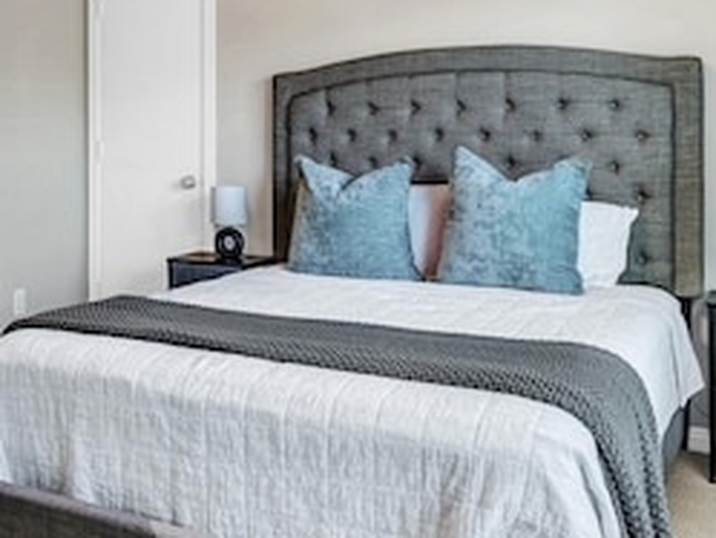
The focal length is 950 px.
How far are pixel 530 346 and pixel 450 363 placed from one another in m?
0.36

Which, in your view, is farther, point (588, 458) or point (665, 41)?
point (665, 41)

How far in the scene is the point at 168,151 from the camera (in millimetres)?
4740

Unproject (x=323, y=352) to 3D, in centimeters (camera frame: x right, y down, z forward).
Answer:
(-9, 20, 238)

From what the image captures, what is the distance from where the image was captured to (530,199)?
11.8 feet

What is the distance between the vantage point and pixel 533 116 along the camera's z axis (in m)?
4.02

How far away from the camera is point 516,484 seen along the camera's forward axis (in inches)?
79.1

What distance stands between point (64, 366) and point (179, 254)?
2.39m

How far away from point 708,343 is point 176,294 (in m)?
1.87

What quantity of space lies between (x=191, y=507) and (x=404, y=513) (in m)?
0.50

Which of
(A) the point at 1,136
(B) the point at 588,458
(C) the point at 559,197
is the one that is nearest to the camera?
(B) the point at 588,458

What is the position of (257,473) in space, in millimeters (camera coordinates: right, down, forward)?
(-234, 448, 2202)

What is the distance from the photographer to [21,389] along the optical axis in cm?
245

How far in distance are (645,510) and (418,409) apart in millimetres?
486

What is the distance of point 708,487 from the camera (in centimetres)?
368

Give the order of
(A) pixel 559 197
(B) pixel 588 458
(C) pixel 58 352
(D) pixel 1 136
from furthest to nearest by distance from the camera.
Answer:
(D) pixel 1 136 > (A) pixel 559 197 > (C) pixel 58 352 > (B) pixel 588 458

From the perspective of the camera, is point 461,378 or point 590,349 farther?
point 590,349

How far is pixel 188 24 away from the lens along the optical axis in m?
4.63

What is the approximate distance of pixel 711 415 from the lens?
367cm

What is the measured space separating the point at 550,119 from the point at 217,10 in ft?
5.51

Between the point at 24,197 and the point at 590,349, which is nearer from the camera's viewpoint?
the point at 590,349

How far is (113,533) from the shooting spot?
2.28m

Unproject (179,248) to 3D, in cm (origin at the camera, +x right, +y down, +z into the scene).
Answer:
(-91, -10, 480)
